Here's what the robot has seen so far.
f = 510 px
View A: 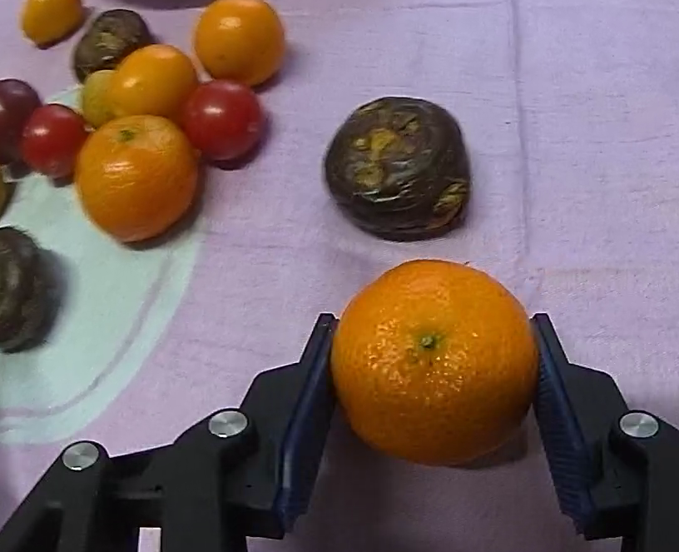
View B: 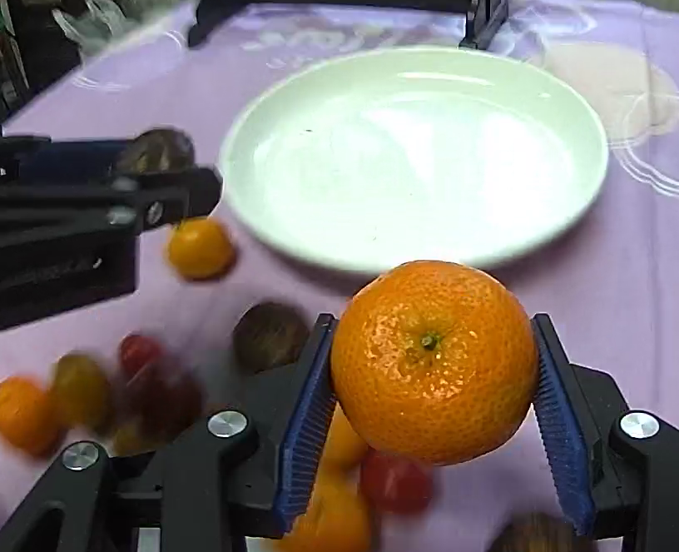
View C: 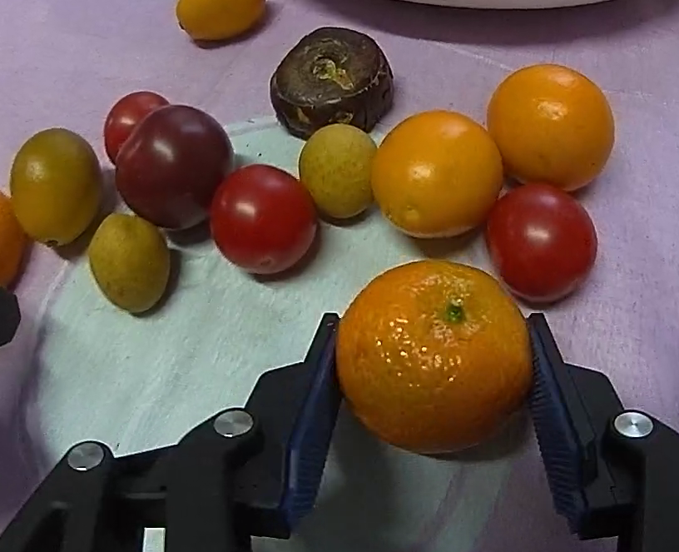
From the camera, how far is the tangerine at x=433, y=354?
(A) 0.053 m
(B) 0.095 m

B

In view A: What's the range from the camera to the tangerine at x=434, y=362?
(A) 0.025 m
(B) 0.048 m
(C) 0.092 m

C

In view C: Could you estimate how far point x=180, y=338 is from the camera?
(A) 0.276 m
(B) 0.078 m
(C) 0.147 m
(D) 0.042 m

C

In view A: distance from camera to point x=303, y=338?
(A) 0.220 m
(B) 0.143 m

B

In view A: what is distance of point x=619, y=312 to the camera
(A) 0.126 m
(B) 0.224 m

A

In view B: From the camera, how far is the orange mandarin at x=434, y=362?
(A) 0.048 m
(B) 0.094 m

B

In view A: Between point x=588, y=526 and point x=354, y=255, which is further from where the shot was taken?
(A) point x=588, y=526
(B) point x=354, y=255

B

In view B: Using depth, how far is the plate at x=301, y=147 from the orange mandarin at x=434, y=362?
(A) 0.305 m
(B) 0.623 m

A

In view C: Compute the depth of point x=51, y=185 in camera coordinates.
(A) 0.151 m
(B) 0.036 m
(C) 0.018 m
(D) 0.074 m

A

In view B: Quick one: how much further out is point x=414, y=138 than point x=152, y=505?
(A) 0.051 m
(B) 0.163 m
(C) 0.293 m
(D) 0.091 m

C

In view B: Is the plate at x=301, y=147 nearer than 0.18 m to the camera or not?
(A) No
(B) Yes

A

